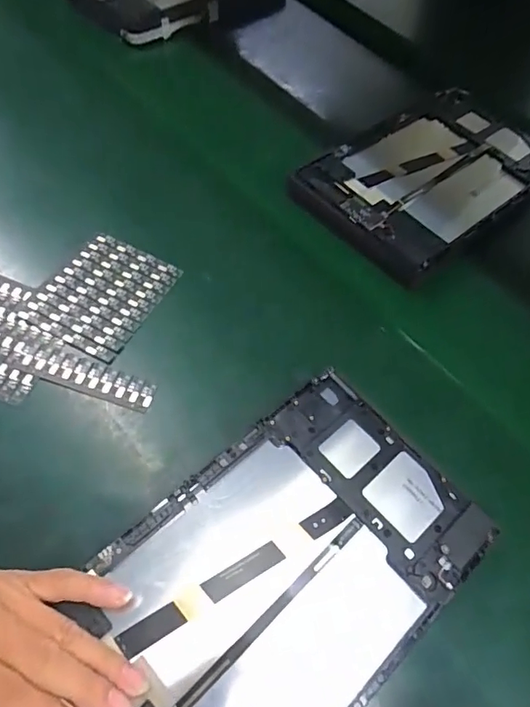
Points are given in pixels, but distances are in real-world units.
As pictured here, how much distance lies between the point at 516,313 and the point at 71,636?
0.423 m

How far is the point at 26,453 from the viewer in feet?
1.060

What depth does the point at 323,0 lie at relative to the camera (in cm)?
68.9

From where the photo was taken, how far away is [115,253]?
407 millimetres

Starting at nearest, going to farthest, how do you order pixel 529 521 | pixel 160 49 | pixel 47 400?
pixel 529 521 < pixel 47 400 < pixel 160 49

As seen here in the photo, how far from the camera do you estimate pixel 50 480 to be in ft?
1.021

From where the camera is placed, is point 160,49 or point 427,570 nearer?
point 427,570

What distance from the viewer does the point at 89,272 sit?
0.398 m

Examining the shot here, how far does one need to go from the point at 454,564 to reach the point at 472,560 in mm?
12

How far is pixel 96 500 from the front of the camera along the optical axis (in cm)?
30.8

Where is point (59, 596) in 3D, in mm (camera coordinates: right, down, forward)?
(-104, 123, 250)

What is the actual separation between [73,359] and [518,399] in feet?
1.120

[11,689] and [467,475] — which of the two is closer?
[11,689]

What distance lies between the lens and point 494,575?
296 mm

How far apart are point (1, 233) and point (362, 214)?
788 millimetres

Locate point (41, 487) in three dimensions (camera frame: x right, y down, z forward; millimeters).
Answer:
(-137, 83, 309)

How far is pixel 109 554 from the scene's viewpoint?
0.272 m

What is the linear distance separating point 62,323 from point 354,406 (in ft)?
0.721

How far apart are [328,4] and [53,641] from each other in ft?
2.565

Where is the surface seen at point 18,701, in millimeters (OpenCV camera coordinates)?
(-105, 148, 210)

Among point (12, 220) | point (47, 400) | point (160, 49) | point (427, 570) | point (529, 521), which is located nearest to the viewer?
point (427, 570)

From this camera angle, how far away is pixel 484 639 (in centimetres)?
28.1

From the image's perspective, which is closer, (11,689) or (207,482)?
(11,689)
